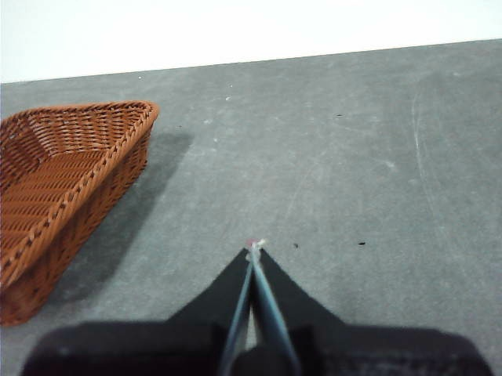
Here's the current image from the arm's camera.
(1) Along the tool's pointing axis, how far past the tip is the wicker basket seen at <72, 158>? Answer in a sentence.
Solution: Along the gripper's pointing direction, the wicker basket seen at <72, 158> lies ahead of the fingertips by 307 millimetres.
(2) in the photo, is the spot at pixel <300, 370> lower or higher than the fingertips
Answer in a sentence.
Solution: The spot at pixel <300, 370> is lower in the photo.
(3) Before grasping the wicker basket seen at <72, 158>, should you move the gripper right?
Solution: no
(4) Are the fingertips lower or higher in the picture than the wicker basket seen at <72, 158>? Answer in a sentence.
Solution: The fingertips are lower in the picture.
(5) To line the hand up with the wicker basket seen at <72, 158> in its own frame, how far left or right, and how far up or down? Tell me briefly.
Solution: You'd move 227 millimetres left and 54 millimetres down.
